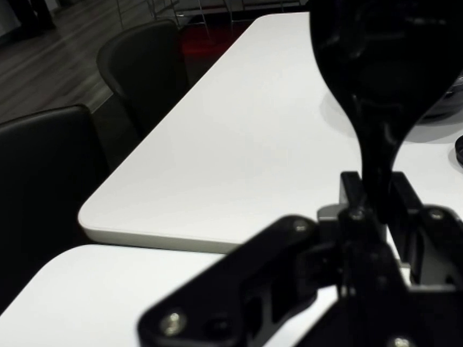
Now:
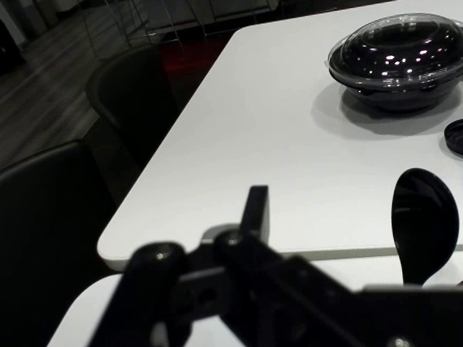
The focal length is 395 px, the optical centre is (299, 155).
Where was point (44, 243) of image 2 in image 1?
[33, 205]
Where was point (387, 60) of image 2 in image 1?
hidden
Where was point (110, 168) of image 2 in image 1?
[120, 141]
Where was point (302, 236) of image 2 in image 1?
hidden
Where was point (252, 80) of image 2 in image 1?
[265, 67]
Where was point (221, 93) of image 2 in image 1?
[231, 77]
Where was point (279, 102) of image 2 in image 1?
[288, 93]
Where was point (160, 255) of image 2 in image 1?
on the gripper
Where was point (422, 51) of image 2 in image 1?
hidden
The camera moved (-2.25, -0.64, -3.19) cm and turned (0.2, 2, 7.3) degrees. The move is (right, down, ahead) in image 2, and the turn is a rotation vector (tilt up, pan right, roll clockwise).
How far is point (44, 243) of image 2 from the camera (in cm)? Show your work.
Same point in image 1: (33, 205)
Lens distortion: small
Without the rotation = (33, 205) rotated by (-0.2, -2, -7.3) degrees = (21, 243)
Parallax in x = 21 - 44 = -23 px
Pixels from centre = 21 - 299 = -278 px
Depth = (focal length * move right - pixels from centre * move ahead) / parallax = (395 * (-2.25) - (-278) * (-3.19)) / (-23) = (-888.75 - 886.82) / (-23) = -1775.57 / (-23) = 77.2 cm
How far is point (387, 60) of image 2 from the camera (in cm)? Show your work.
Same point in image 1: hidden, so can't triangulate
Estimated depth ≈ 63.7 cm
